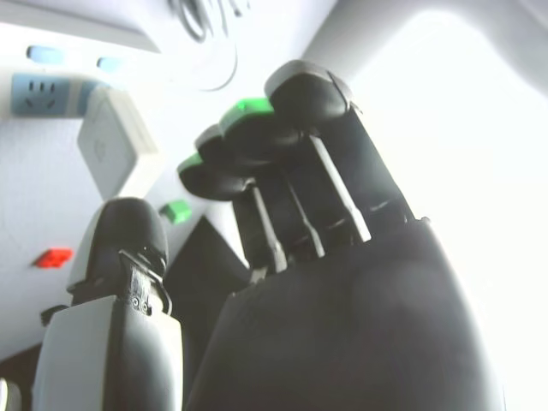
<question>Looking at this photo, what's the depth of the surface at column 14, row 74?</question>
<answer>16.1 cm</answer>
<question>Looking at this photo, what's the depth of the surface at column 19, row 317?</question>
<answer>46.4 cm</answer>
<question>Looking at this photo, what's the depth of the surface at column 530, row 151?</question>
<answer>42.0 cm</answer>
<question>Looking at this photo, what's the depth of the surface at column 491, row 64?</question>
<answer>38.5 cm</answer>
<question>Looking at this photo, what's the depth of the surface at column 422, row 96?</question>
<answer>42.9 cm</answer>
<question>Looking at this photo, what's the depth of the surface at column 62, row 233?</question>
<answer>36.7 cm</answer>
